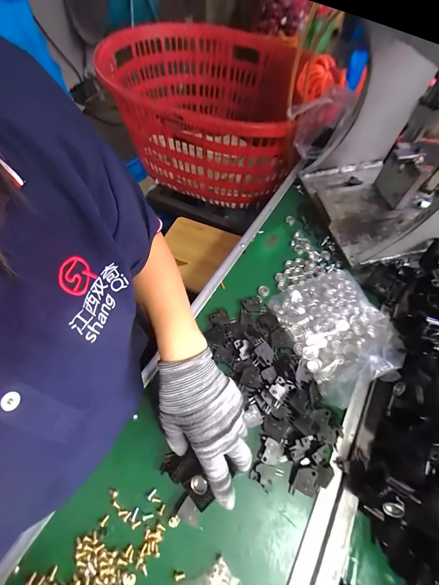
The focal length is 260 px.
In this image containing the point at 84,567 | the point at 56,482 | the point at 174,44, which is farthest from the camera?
the point at 174,44

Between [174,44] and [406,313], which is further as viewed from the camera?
[174,44]

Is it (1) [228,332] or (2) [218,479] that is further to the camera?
(1) [228,332]

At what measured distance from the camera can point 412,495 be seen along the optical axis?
0.832 feet

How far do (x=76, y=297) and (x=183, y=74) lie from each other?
3.377 ft

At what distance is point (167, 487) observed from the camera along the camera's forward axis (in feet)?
0.992

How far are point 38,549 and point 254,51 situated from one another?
1.159 m

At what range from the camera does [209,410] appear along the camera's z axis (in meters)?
0.252

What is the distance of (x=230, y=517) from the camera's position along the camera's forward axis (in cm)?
29.2

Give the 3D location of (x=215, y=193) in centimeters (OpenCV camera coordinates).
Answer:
(-1.3, -30.6, 79.4)

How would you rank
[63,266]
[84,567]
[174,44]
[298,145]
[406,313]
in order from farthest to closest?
[174,44]
[298,145]
[406,313]
[84,567]
[63,266]

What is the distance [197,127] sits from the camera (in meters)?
0.585

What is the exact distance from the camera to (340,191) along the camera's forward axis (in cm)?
51.2

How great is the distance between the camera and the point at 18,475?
0.179 m

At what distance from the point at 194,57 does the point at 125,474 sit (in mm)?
1169

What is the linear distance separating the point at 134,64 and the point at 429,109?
84.7cm

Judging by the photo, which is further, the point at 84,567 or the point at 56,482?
the point at 84,567

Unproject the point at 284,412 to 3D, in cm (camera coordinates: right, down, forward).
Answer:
(8.6, 15.8, 34.2)

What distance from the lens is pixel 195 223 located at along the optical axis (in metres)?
0.817

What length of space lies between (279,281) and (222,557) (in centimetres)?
36.2

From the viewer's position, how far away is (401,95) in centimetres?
42.2

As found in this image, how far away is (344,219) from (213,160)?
0.379 m

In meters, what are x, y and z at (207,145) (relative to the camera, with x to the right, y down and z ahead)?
(-0.028, -0.359, 0.631)
